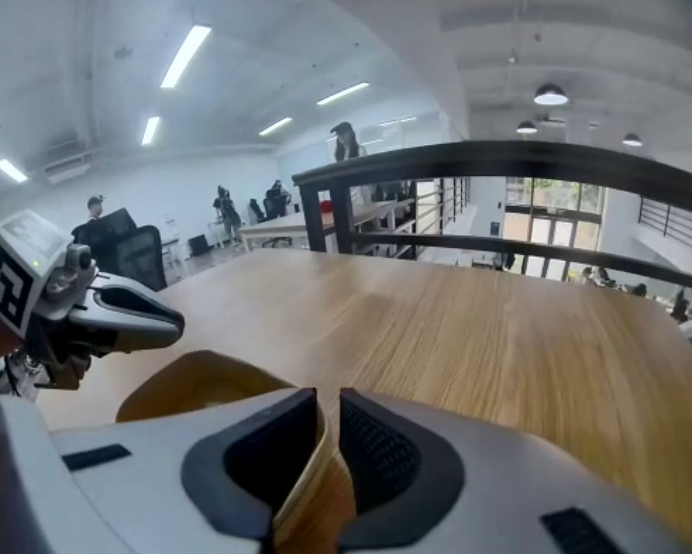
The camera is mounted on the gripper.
How far away does point (227, 277) sit from the point where this was shot?
a: 2 feet
b: 4 feet

a

Checking: how far is point (148, 147) from point (200, 267)?
a: 17 feet
b: 11 feet

b

What's the distance to point (148, 147) from the camera position?
a: 5 feet
b: 11 feet

b

Let me know the depth of point (200, 267).
a: 13 feet
b: 45 feet
c: 24 feet

a

the depth at point (389, 124)?
a: 8 feet
b: 26 feet
c: 14 feet
d: 4 feet

c

How far into the scene is point (278, 92), counting from the camera?
a: 13 feet
b: 25 feet

a

What's the straight distance from point (278, 92) over to point (389, 124)?
a: 3 feet
b: 9 feet
c: 5 feet
d: 1 foot

b

